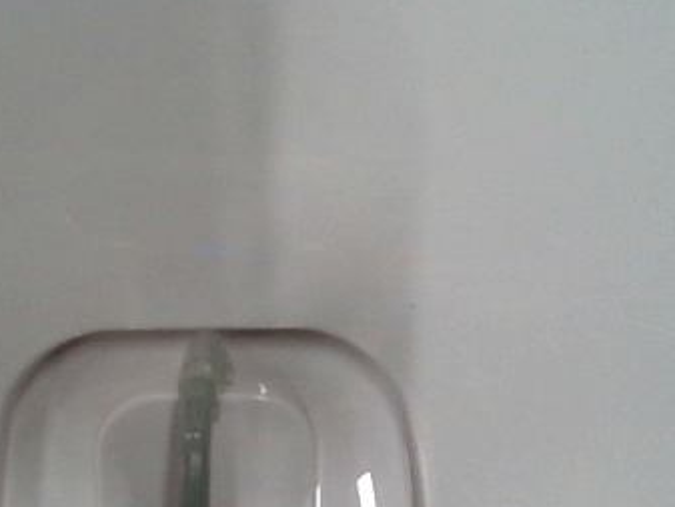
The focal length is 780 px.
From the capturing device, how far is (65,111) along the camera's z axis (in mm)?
155

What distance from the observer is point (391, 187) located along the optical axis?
6.43 inches

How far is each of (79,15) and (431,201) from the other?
80 mm

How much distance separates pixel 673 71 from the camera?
0.170 meters

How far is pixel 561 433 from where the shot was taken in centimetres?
17.1

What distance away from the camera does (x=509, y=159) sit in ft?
0.545

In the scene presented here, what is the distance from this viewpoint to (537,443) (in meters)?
0.171

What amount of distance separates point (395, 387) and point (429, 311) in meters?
0.018

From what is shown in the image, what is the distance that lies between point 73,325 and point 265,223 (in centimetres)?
4.6

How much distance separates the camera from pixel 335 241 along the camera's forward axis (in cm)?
16.3

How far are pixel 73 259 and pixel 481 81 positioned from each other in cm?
9.1

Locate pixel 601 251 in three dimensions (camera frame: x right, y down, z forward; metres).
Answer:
(0.055, 0.000, 0.170)

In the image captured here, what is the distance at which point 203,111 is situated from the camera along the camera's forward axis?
15.8 centimetres

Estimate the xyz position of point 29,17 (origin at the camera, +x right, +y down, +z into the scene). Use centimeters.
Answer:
(-6.2, -4.7, 15.4)

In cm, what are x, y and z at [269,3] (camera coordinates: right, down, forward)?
(-1.4, -4.9, 15.9)

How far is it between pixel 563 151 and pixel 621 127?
0.013 meters

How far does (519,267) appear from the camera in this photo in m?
0.168

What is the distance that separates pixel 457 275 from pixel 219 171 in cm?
5.4
